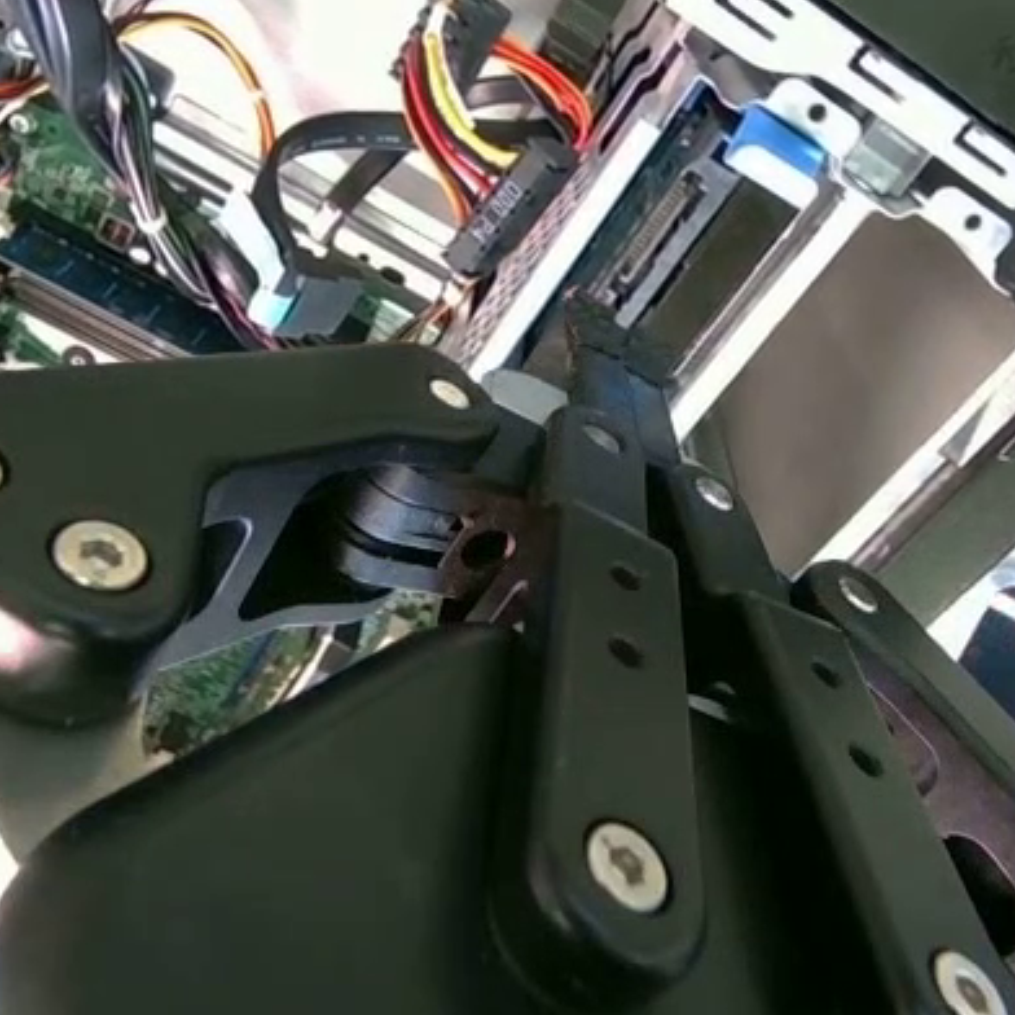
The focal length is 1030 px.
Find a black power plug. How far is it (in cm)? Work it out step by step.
Position in the image: (501, 213)
Opposite edges: (459, 276), (560, 141)
Size in pixels = √((560 - 459)² + (276 - 141)²) = 169 px
Physical size ≈ 2.6 cm
Distance from the camera = focal length × physical size / size in pixels = 1030 × 2.6 / 169 = 15.8 cm
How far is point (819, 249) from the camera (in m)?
0.19
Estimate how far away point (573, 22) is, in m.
0.16
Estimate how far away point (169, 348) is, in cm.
33.7
